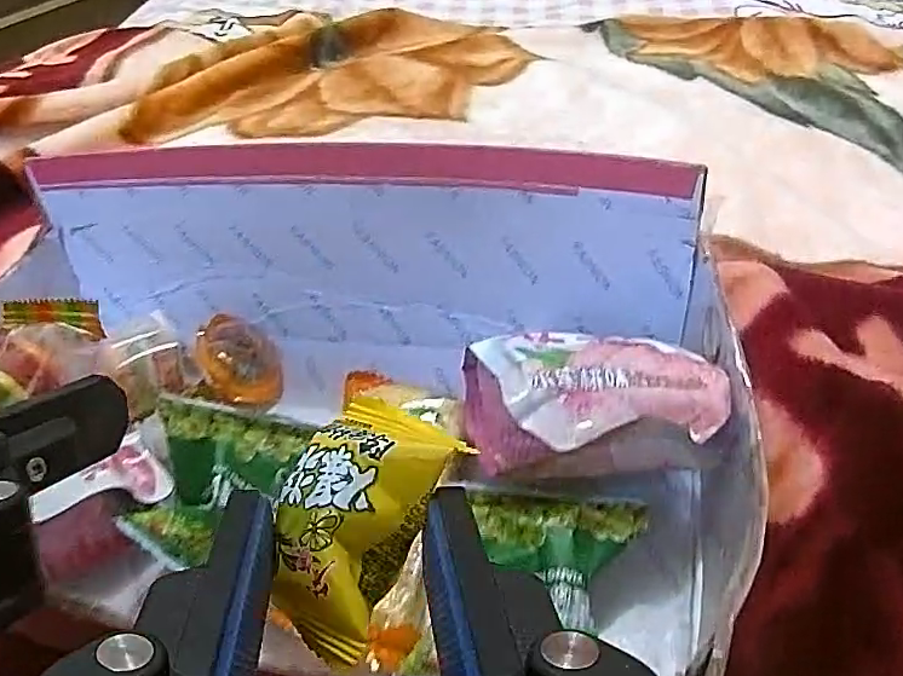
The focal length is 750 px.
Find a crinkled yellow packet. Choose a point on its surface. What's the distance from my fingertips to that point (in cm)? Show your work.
Where the fingertips would meet: pixel (358, 526), depth ≈ 12.9 cm
Crinkled yellow packet: pixel (337, 559), depth ≈ 11.4 cm
Ahead = object depth − fingertip depth = 11.4 − 12.9 = -1.5 cm
Right of the fingertips ≈ -0.4 cm
Down from the fingertips ≈ 0.1 cm
Distance = √(ahead² + right² + down²) = √((-1.5)² + (-0.4)² + 0.1²) = 1.6 cm
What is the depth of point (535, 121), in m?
0.50
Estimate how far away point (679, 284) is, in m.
0.24
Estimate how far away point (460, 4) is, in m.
0.80
